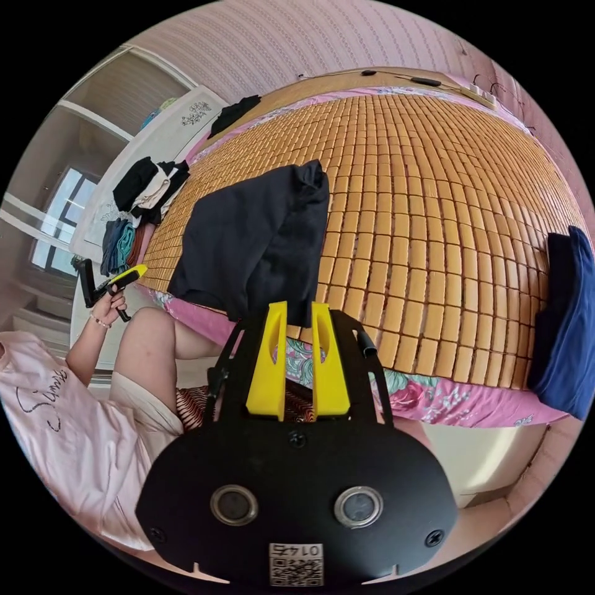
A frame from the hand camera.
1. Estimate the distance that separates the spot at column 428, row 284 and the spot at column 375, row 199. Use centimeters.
14.3
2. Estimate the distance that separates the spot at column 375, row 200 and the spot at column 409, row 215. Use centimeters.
5.6
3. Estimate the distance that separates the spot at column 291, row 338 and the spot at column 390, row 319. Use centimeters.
12.5
